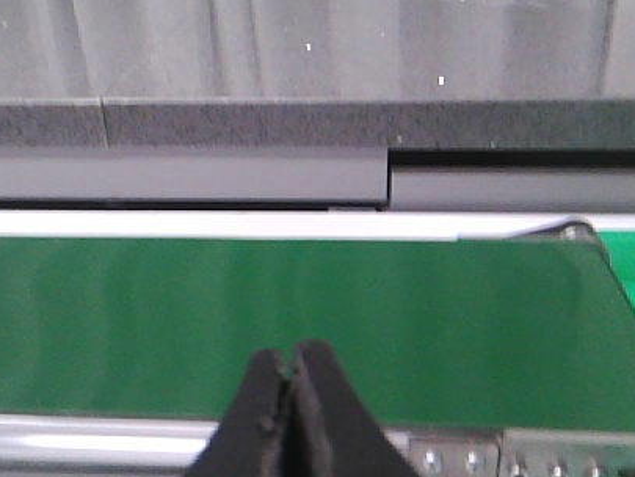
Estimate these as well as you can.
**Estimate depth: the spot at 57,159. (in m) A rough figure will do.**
0.63 m.

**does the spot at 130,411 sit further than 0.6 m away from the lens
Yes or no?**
No.

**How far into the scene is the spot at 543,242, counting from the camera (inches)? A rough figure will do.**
17 in.

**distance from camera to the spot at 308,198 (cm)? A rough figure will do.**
64 cm.

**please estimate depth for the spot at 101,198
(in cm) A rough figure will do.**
65 cm.

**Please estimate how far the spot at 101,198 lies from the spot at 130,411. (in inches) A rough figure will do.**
14 in.

